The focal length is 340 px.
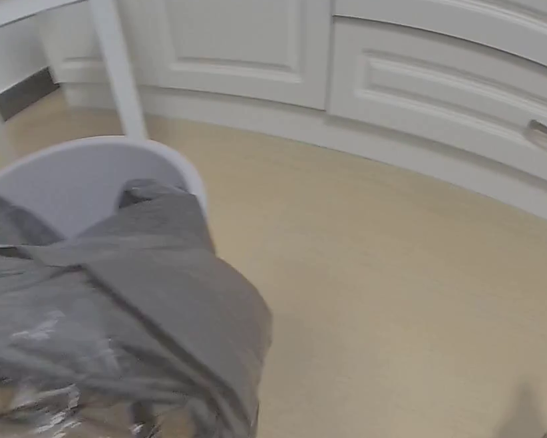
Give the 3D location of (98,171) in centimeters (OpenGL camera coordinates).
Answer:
(-15.6, 4.8, -29.0)

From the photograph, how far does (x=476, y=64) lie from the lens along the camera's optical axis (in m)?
0.509

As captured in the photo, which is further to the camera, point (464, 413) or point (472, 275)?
point (472, 275)

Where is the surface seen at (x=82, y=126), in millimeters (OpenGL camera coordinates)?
(-498, 266, -839)

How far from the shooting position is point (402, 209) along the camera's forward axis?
598mm

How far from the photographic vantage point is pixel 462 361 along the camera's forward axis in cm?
39.0

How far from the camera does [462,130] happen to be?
586mm

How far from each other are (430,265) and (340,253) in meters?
0.137

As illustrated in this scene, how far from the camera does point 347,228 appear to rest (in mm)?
556

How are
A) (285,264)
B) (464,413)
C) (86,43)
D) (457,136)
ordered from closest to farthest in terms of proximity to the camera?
1. (464,413)
2. (285,264)
3. (457,136)
4. (86,43)

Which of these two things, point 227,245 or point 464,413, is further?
point 227,245

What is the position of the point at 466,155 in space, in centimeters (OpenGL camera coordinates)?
(35.1, 12.1, -61.4)

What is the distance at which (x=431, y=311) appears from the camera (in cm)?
44.4

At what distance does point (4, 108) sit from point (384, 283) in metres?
1.207

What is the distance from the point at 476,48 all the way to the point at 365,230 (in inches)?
13.13

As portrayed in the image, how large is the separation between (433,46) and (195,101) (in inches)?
19.82

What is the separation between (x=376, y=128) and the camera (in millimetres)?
661

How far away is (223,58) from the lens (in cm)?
68.2

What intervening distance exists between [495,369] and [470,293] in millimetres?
118

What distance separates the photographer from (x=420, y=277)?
0.487m

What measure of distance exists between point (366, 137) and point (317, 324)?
40.6cm

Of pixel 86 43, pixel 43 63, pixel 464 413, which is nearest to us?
pixel 464 413

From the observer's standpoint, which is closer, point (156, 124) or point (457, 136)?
point (457, 136)
